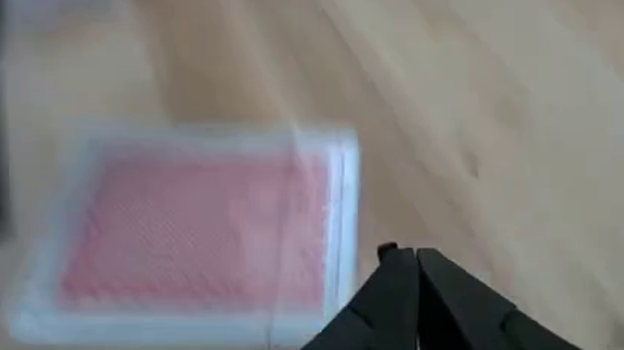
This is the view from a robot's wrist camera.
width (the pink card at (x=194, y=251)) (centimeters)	10.1
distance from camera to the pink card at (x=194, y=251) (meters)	0.158
